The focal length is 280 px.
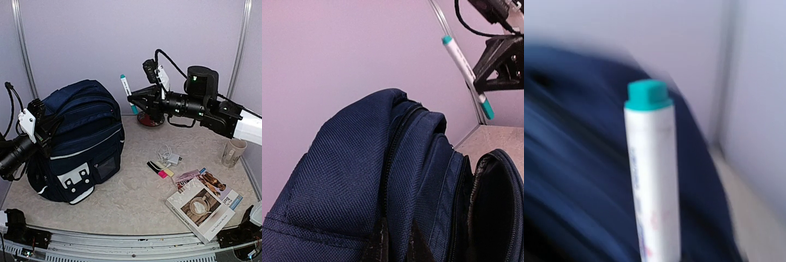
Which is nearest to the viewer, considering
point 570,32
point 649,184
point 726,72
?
point 649,184

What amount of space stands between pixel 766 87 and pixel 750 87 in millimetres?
58

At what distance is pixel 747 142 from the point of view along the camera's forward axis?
0.783 m

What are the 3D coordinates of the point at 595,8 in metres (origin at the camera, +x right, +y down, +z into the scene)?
(-0.133, -0.274, 0.587)

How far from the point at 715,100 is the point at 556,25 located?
518mm

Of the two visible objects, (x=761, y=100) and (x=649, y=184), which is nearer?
(x=649, y=184)

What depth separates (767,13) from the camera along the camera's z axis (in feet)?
2.057

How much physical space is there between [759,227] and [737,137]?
29.4cm

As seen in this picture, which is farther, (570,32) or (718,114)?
(718,114)

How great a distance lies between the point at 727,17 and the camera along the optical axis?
2.443 feet

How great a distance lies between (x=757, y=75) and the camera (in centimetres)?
70.4

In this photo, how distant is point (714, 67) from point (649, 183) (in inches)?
30.98

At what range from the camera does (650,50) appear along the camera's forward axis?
0.694 metres

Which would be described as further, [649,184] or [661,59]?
[661,59]

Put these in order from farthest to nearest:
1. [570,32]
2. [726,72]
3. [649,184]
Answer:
[726,72] > [570,32] > [649,184]

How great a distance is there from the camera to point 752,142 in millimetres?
765

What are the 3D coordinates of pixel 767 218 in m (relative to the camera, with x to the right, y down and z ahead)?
(0.278, 0.215, 0.642)

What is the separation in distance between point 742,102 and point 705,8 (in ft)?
0.928

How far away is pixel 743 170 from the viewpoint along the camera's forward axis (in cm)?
80.6

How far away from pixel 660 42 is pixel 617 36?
116mm

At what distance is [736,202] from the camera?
687mm

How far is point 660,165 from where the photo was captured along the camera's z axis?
69mm

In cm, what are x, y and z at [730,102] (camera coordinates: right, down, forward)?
(23.1, -8.8, 83.1)
